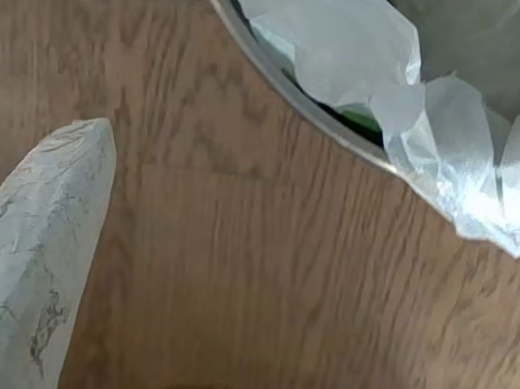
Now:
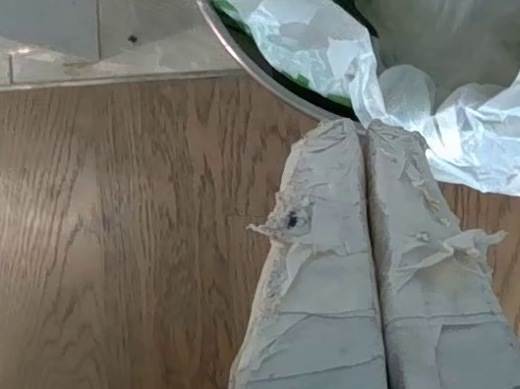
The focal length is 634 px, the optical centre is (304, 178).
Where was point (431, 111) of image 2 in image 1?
[494, 160]
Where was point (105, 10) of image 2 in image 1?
out of view
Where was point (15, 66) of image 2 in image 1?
out of view
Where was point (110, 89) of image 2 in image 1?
out of view
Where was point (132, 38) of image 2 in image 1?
out of view
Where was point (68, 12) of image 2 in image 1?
out of view
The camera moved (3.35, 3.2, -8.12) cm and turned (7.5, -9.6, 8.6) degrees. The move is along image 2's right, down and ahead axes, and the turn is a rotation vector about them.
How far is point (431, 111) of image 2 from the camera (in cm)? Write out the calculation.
In image 1: (494, 160)
Lens distortion: small
With the camera's turn undone = (494, 160) rotated by (-7.5, 9.6, -8.6) degrees = (618, 206)
Disparity in x = 618 - 431 = 187 px
Pixels from centre = 618 - 304 = 314 px
Depth = (focal length * move right - pixels from centre * move ahead) / disparity = (634 * 3.35 - 314 * (-8.12)) / 187 = (2123.9 - (-2549.68)) / 187 = 4673.58 / 187 = 25.0 cm
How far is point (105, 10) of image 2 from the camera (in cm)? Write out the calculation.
In image 1: out of view, so can't triangulate
Depth: about 61.9 cm
